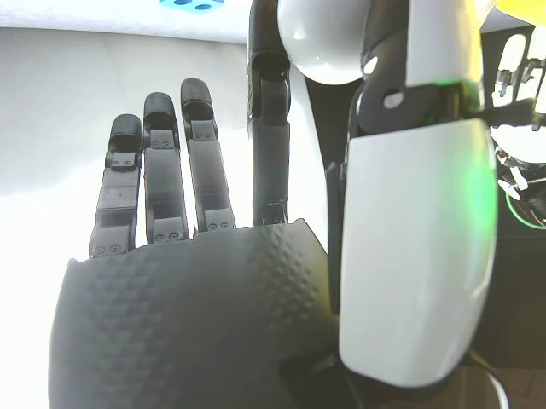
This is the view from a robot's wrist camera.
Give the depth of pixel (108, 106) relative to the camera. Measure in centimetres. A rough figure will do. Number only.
35
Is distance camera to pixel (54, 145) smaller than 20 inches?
yep
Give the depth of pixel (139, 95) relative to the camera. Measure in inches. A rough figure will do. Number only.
15
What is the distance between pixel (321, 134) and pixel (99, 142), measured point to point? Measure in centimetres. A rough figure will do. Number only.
52
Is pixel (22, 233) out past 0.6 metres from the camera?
nope
